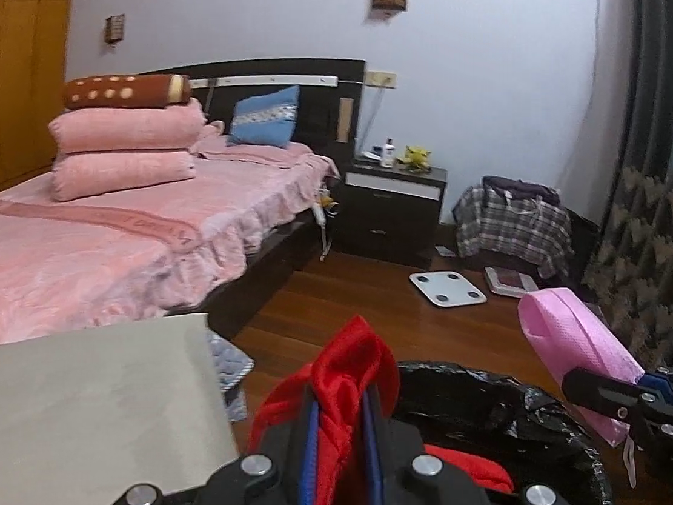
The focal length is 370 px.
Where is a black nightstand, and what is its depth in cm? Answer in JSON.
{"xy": [392, 211], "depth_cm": 174.3}
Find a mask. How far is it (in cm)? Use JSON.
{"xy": [574, 344], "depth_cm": 14.7}
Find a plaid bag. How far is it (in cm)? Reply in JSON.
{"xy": [513, 223], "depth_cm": 168.4}
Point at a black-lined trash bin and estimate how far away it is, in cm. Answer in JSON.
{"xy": [507, 399], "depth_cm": 36.3}
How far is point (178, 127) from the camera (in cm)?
118.1
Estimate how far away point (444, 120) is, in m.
1.796
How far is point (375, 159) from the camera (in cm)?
184.1
